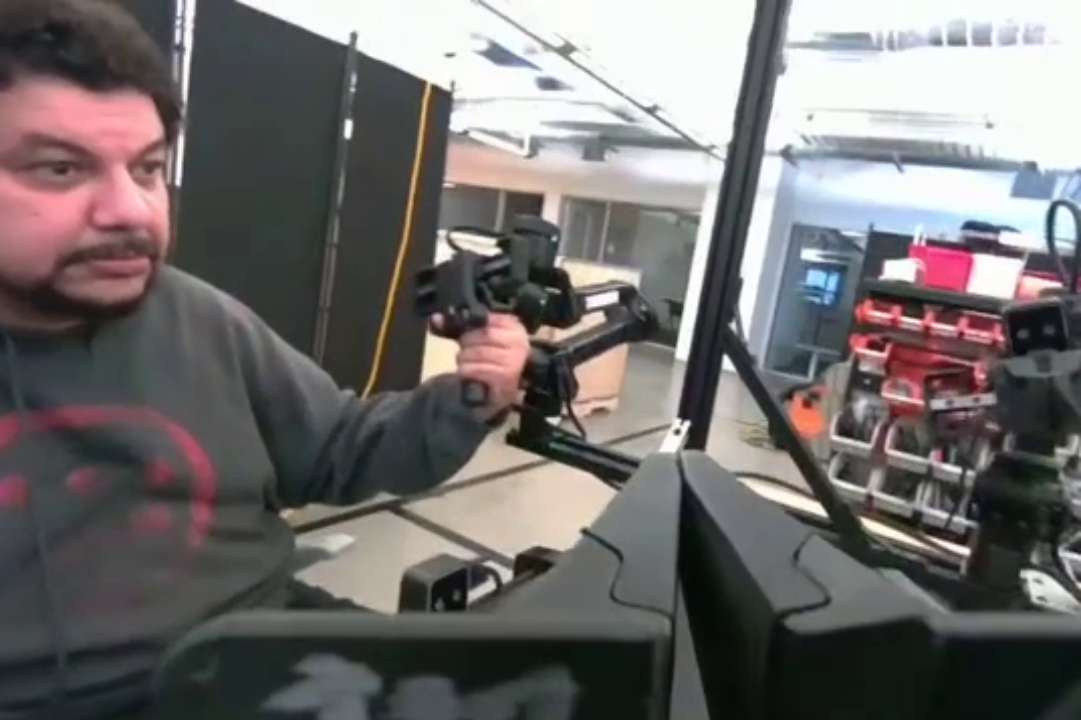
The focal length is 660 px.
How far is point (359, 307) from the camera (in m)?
2.542
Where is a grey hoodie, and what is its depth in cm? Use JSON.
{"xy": [160, 430], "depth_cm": 59.1}
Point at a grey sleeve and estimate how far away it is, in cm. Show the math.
Position in the image: (353, 446)
Edge pixels: (255, 407), (458, 467)
Span in pixels = sqrt((458 - 255)^2 + (467 - 407)^2) = 212 px
True span: about 22.9 cm
Depth = focal length * true span / span in pixels = 660 * 22.9 / 212 = 71.3 cm
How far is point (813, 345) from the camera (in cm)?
478.7
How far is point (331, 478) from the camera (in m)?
0.773
